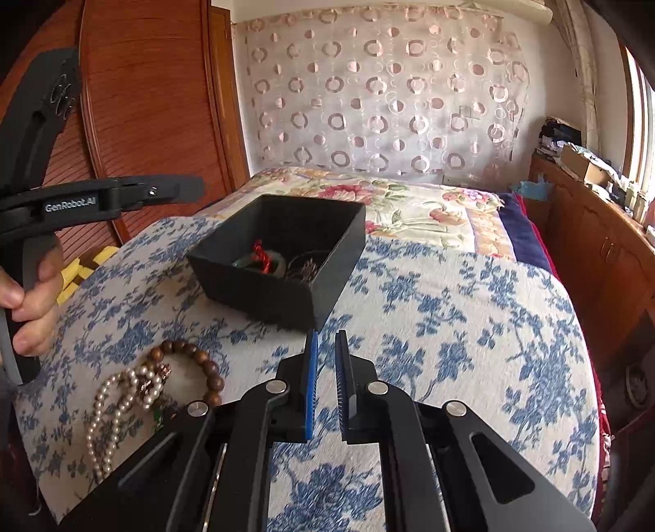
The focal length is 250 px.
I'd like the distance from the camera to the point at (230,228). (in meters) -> 0.247 meters.
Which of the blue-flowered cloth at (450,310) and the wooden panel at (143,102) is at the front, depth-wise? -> The blue-flowered cloth.
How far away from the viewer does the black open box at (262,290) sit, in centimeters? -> 18.1 centimeters.
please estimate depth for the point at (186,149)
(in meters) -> 0.948 meters.
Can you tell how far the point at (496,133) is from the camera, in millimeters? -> 1332 millimeters.
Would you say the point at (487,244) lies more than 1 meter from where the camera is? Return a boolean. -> False
